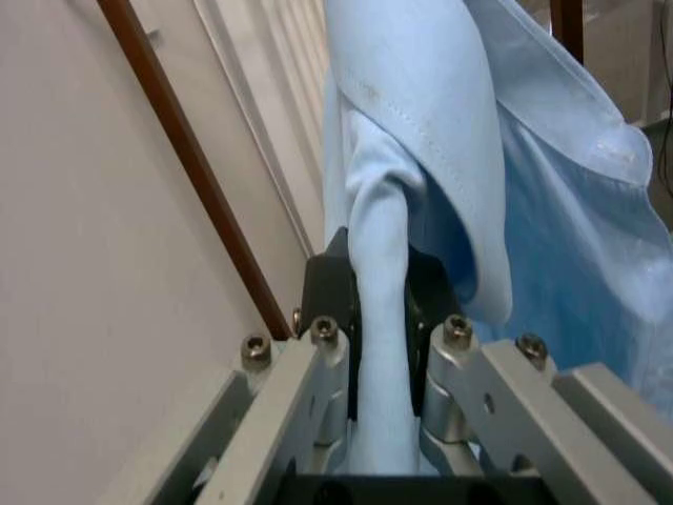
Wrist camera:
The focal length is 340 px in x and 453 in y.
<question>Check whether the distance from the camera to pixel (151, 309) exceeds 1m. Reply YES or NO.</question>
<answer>NO</answer>
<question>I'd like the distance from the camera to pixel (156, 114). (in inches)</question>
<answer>28in</answer>
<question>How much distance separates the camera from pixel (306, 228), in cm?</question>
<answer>119cm</answer>
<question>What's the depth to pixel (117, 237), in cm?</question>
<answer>58cm</answer>
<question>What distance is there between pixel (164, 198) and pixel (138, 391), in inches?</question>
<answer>12in</answer>
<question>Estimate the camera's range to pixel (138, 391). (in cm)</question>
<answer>55cm</answer>
